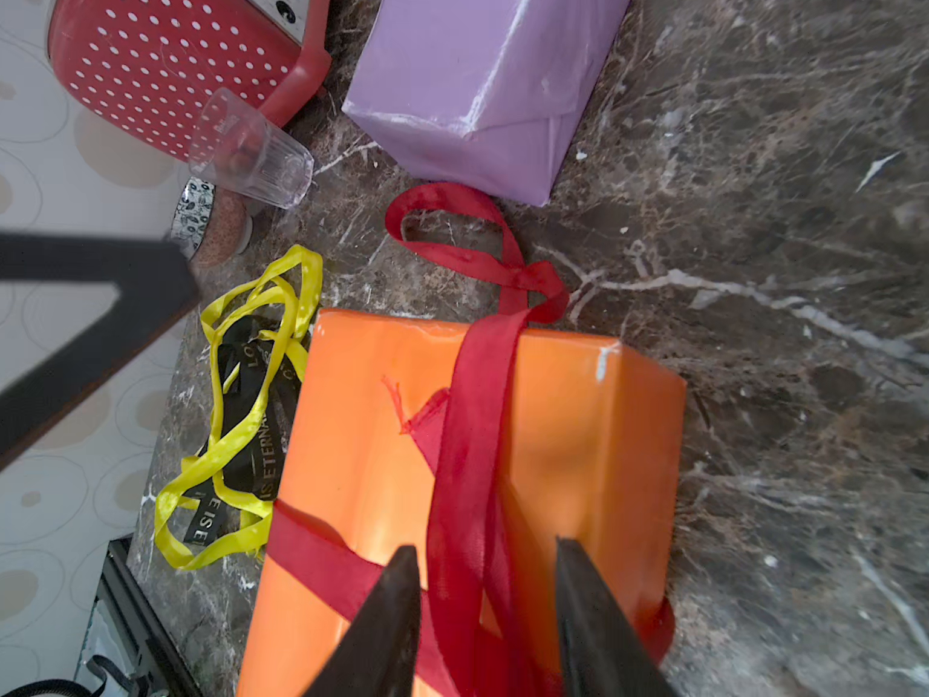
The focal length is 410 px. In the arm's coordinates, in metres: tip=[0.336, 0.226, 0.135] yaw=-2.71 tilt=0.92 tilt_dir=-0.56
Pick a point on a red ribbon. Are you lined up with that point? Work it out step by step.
Red ribbon: pixel (472, 448)
Spot straight below the gripper: (521, 551)
Error right in the image: about -0.011 m
Error up in the image: about 0.024 m
Image right, in the arm's axes = (cos(yaw), sin(yaw)) = (cos(-2.71), sin(-2.71)) = (-0.908, -0.418)
Image up, in the arm's axes = (-sin(yaw), cos(yaw)) = (0.418, -0.908)
Move = error right * image right + error up * image up = -0.011 * (-0.908, -0.418) + 0.024 * (0.418, -0.908) = (0.020, -0.017) m
New position = tip + move = (0.336, 0.226) + (0.020, -0.017) = (0.356, 0.209) m
Length of the move = sqrt(0.020^2 + (-0.017)^2) = 0.026 m
Lined up (within 0.02 m)? 0.026 >= 0.02, so no
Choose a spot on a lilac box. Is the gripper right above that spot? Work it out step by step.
Lilac box: pixel (487, 64)
Spot straight below the gripper: (521, 551)
Error right in the image: about -0.033 m
Error up in the image: about 0.192 m
Image right, in the arm's axes = (cos(yaw), sin(yaw)) = (cos(-2.71), sin(-2.71)) = (-0.908, -0.418)
Image up, in the arm's axes = (-sin(yaw), cos(yaw)) = (0.418, -0.908)
Move = error right * image right + error up * image up = -0.033 * (-0.908, -0.418) + 0.192 * (0.418, -0.908) = (0.110, -0.161) m
New position = tip + move = (0.336, 0.226) + (0.110, -0.161) = (0.446, 0.065) m
Length of the move = sqrt(0.110^2 + (-0.161)^2) = 0.195 m
Lined up (within 0.02 m)? 0.195 >= 0.02, so no
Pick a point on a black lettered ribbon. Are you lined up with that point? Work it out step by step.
Black lettered ribbon: pixel (259, 443)
Spot straight below the gripper: (521, 551)
Error right in the image: about -0.329 m
Error up in the image: about 0.027 m
Image right, in the arm's axes = (cos(yaw), sin(yaw)) = (cos(-2.71), sin(-2.71)) = (-0.908, -0.418)
Image up, in the arm's axes = (-sin(yaw), cos(yaw)) = (0.418, -0.908)
Move = error right * image right + error up * image up = -0.329 * (-0.908, -0.418) + 0.027 * (0.418, -0.908) = (0.310, 0.113) m
New position = tip + move = (0.336, 0.226) + (0.310, 0.113) = (0.646, 0.339) m
Length of the move = sqrt(0.310^2 + 0.113^2) = 0.330 m
Lined up (within 0.02 m)? 0.330 >= 0.02, so no
